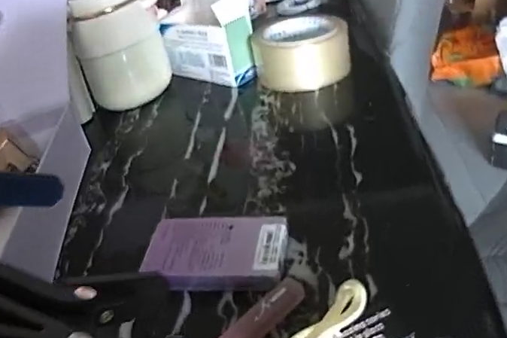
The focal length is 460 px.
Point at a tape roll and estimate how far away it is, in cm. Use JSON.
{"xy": [300, 53], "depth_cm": 43.2}
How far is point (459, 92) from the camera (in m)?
1.822
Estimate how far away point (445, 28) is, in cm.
197.6
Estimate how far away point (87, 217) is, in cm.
35.1
